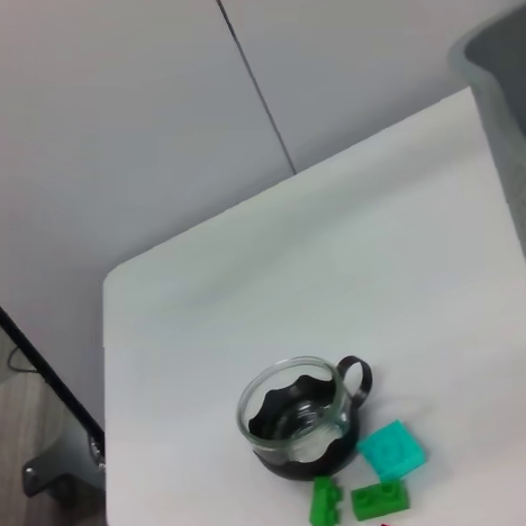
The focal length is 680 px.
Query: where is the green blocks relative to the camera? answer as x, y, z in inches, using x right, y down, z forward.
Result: (2.9, 5.5, 15.8)
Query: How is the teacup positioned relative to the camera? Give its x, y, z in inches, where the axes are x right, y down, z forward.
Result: (1.9, 4.2, 18.4)
